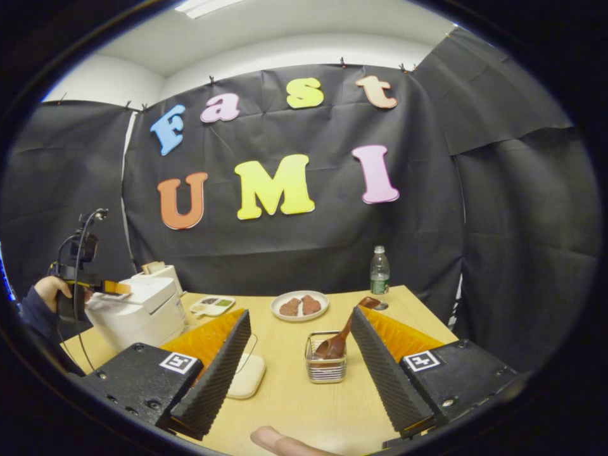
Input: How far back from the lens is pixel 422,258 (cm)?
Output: I'd estimate 86 cm.
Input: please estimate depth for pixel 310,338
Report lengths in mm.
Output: It's 379 mm away.
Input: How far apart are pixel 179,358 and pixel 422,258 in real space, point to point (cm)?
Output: My estimate is 102 cm.
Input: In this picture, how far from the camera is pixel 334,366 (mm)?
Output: 280 mm or so.
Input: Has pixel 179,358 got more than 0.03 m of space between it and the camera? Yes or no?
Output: yes
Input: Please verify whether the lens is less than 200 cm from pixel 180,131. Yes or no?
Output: yes
